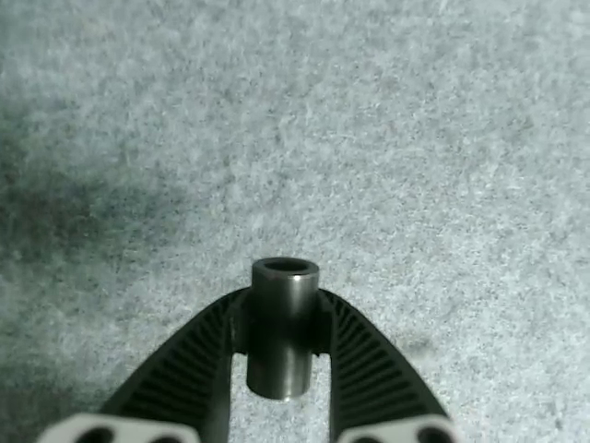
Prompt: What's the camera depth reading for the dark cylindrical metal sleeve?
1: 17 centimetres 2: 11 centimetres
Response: 2

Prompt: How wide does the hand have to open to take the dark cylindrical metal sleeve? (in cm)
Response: 2 centimetres

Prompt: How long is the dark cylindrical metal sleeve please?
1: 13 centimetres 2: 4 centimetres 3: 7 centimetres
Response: 2

